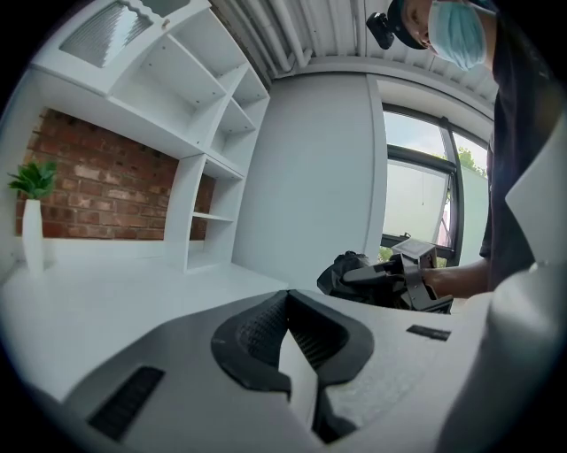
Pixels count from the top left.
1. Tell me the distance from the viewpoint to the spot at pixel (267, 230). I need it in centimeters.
Close to 103.0 cm.
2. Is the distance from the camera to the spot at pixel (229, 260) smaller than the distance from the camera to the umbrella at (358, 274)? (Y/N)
N
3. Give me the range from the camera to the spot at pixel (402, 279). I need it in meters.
The camera is 0.175 m from the spot at pixel (402, 279).
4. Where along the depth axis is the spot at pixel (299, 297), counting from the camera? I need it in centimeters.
9.3 cm from the camera.
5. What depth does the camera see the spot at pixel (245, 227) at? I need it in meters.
It's about 1.096 m away.
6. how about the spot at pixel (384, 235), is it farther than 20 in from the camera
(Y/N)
Y
